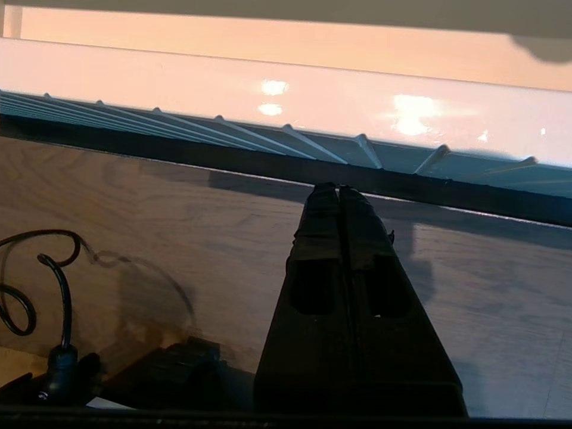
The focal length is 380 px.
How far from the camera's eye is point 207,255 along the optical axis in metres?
0.58

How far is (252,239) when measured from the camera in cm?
56.4

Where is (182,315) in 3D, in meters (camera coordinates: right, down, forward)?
(-0.162, 0.158, 0.604)

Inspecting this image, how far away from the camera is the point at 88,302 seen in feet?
2.13

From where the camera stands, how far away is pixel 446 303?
496 millimetres

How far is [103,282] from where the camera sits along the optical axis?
638 millimetres

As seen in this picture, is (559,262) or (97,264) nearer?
(559,262)

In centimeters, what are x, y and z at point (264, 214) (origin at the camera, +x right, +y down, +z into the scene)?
(-3.1, -0.1, 55.7)

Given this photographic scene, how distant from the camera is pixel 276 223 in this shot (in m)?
0.55

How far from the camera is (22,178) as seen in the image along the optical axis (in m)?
0.66

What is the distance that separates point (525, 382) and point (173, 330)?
0.51 metres

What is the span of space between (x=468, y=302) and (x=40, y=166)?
27.48 inches

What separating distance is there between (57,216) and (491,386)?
709mm

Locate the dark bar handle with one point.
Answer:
[454, 191]

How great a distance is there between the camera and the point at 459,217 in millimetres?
491

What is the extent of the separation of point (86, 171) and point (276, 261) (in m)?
0.35

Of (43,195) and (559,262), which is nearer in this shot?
(559,262)
